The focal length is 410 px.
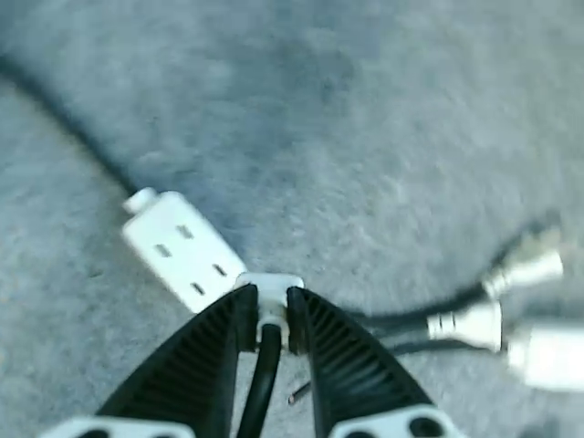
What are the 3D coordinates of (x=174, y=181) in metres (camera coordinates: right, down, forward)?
(-0.060, -0.018, 0.196)

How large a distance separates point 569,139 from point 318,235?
0.164 metres

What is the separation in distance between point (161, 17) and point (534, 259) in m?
0.226

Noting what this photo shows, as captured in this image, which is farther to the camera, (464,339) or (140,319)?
(464,339)

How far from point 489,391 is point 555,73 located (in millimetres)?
190

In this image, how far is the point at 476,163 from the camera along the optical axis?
0.232 meters

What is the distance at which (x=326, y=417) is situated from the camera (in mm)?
81

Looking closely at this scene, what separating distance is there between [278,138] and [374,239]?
7.4cm

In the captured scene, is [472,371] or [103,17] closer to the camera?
[103,17]

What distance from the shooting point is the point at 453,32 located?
226 millimetres

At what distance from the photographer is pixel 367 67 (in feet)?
0.707

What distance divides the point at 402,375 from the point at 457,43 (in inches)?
7.87

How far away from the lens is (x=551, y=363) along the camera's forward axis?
0.751ft

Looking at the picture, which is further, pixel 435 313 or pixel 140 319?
pixel 435 313

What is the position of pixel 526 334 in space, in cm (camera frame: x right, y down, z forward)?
(12.5, 6.4, 23.0)

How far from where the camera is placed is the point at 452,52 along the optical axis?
22.6 centimetres

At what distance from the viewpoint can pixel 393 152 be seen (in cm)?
22.0

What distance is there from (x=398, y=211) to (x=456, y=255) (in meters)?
0.044

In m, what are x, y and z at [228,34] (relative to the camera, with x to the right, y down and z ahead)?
(-0.035, -0.090, 0.199)

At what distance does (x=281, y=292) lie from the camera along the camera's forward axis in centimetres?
13.1

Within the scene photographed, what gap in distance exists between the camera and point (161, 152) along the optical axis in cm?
19.4
